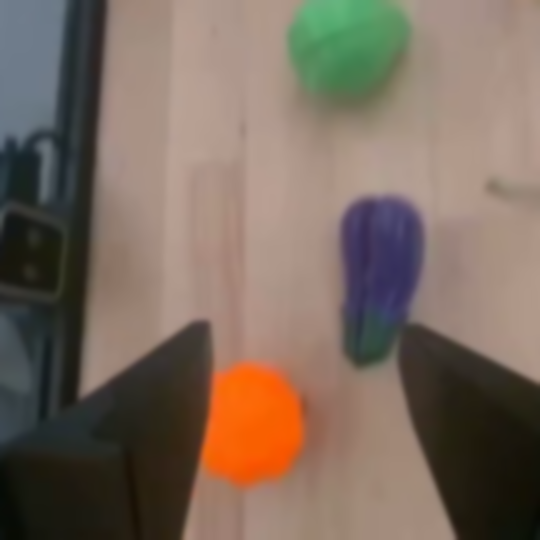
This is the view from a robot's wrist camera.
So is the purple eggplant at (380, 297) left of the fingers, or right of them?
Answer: right
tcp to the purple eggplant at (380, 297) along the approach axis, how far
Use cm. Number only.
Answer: 8.9
